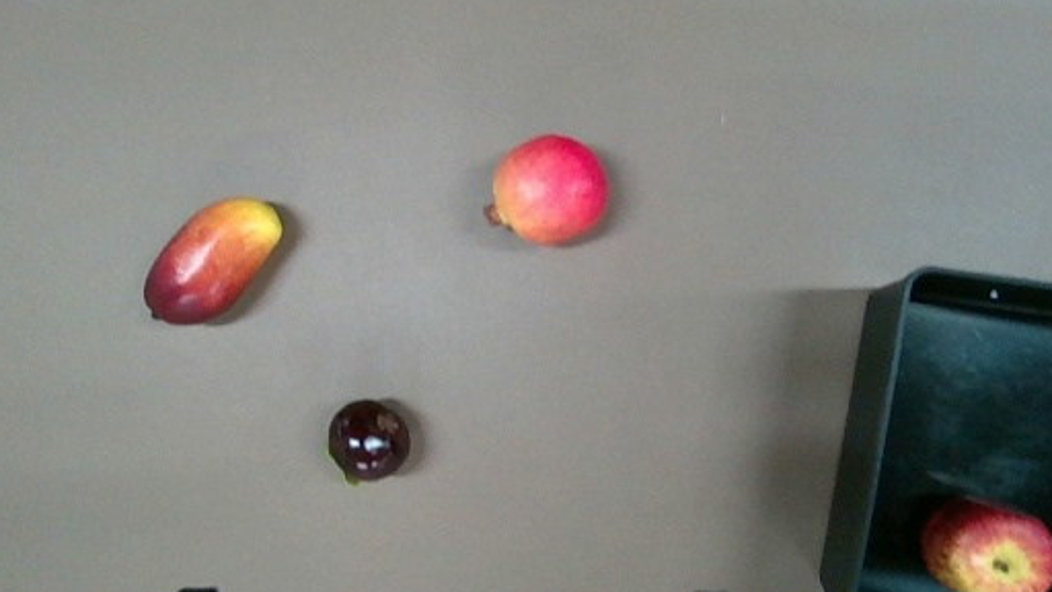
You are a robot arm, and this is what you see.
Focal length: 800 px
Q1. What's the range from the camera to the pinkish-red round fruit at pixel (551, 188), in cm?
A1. 52.8 cm.

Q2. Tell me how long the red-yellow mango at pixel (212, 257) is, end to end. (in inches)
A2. 4.7 in.

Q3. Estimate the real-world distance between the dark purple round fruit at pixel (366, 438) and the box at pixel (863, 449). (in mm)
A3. 336 mm.

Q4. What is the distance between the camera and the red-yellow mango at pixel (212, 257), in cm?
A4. 58.3 cm.

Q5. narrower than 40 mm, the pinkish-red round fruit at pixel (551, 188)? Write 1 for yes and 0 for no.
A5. 0

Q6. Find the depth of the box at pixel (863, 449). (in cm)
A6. 51.1 cm.

